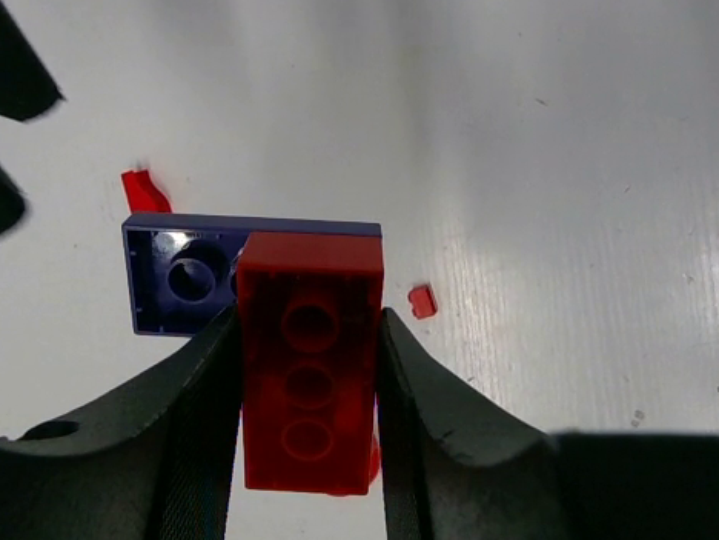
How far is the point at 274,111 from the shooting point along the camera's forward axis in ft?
1.116

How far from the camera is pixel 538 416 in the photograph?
32.4cm

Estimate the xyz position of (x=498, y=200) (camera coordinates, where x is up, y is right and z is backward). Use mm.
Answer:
(36, 71, -310)

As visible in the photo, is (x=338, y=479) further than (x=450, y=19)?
No

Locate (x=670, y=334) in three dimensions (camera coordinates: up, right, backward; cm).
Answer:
(-3.1, 15.0, -29.6)

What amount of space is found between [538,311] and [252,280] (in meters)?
0.217

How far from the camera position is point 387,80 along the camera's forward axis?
31.7 cm

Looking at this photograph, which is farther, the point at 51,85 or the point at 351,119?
the point at 351,119

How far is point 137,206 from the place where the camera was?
37.3 cm

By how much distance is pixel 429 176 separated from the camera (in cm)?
31.9

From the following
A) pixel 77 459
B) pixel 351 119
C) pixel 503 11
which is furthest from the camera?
pixel 351 119

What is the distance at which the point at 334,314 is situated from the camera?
12.9cm

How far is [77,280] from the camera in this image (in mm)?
409

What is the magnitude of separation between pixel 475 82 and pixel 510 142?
3.5 cm

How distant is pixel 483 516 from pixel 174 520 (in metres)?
0.043

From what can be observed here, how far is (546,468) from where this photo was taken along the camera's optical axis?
1.65 inches

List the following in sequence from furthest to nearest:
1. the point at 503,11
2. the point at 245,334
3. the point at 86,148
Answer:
1. the point at 86,148
2. the point at 503,11
3. the point at 245,334

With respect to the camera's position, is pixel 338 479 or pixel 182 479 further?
pixel 338 479

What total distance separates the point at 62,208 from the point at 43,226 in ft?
0.073

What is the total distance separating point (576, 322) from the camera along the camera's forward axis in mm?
309

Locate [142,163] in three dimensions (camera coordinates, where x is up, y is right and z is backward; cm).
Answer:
(6.8, -13.9, -37.5)

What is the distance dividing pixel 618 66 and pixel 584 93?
18mm

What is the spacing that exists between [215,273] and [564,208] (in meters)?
0.207
